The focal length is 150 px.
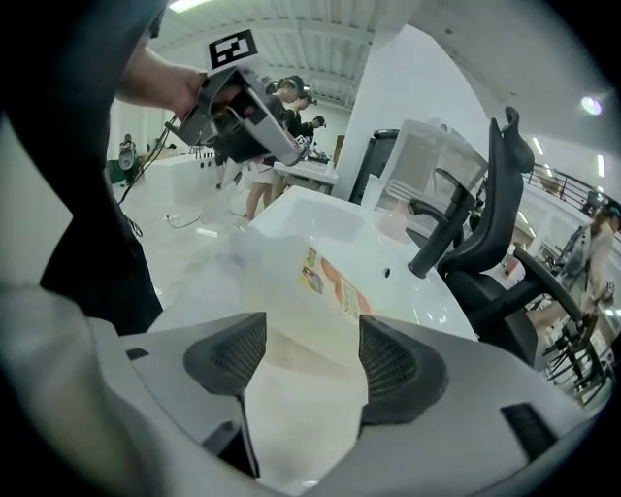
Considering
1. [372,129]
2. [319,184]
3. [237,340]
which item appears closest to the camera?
[237,340]

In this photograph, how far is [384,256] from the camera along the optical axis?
1.029 ft

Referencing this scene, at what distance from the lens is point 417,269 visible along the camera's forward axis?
255 mm

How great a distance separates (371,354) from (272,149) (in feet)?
0.686

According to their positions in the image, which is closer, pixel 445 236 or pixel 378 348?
pixel 378 348

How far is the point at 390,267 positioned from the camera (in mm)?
284

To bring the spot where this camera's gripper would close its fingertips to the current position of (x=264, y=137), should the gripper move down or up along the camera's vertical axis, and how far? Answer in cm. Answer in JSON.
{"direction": "up", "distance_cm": 17.3}

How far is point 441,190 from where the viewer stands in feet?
1.848

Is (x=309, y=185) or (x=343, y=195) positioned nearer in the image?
(x=309, y=185)

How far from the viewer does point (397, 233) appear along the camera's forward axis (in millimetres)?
374

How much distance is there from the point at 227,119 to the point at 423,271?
0.409m

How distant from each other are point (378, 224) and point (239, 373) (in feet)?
1.486

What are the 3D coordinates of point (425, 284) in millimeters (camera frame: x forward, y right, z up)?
(239, 222, -78)

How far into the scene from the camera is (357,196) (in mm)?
1525

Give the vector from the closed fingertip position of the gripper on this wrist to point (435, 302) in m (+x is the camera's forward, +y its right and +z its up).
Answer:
(0.097, 0.224, -0.048)

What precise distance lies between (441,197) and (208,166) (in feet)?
10.530

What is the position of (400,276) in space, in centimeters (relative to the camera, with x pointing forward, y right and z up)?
(25.9, 17.4, -6.2)

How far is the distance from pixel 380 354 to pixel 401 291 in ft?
0.669

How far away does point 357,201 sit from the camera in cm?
150.8

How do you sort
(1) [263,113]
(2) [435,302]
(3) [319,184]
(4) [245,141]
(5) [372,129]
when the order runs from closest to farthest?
1. (1) [263,113]
2. (4) [245,141]
3. (2) [435,302]
4. (3) [319,184]
5. (5) [372,129]

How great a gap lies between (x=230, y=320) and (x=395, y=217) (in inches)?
17.08

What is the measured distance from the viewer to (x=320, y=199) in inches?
19.89

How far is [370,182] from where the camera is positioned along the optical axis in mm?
956

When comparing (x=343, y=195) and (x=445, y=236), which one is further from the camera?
(x=343, y=195)

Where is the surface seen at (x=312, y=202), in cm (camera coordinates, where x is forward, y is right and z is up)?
(47.4, 0.5, 14.0)

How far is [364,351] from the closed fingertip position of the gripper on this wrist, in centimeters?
5.2

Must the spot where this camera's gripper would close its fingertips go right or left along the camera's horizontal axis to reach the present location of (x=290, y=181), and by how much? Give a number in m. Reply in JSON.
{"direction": "left", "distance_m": 0.152}
